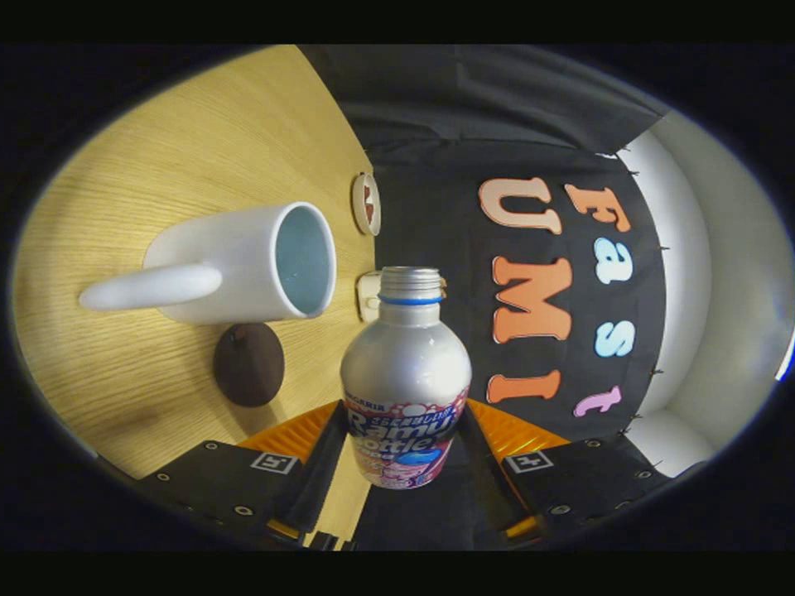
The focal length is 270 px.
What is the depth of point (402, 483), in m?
0.12
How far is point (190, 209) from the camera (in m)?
0.12
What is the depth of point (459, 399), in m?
0.12
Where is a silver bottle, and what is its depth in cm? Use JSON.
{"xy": [405, 365], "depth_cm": 10.6}
